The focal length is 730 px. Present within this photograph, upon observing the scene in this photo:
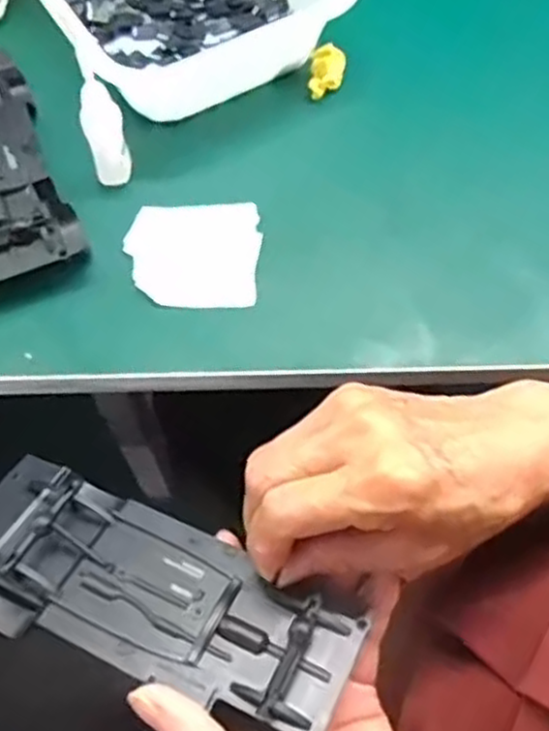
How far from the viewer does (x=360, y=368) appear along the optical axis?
0.404m

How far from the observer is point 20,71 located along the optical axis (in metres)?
0.497

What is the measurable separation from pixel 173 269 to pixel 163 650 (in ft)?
0.686

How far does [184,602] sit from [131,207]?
24.2cm

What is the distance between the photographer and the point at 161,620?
32.6 cm

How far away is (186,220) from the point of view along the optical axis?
1.448ft

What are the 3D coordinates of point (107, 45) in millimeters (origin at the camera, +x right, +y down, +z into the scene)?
(-117, -225, 509)

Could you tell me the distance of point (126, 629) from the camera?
322 millimetres

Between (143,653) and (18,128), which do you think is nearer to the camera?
(143,653)

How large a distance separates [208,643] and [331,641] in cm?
5.2

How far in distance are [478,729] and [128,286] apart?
285 millimetres

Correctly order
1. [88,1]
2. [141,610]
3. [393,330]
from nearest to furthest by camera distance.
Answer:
[141,610], [393,330], [88,1]

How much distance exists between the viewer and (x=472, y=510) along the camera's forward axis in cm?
30.1

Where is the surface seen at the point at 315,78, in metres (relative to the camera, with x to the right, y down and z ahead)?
(0.028, -0.194, 0.486)

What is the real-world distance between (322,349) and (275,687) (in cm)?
18.4

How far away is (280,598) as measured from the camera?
12.84 inches

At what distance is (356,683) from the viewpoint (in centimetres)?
33.9

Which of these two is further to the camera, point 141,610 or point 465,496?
point 141,610

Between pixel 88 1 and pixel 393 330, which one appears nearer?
pixel 393 330

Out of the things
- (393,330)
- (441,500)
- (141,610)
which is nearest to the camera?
(441,500)

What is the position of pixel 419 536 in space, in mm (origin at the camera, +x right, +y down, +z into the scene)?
(60, 71, 306)

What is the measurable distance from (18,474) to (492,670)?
24.6 centimetres

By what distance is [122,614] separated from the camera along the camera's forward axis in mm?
326
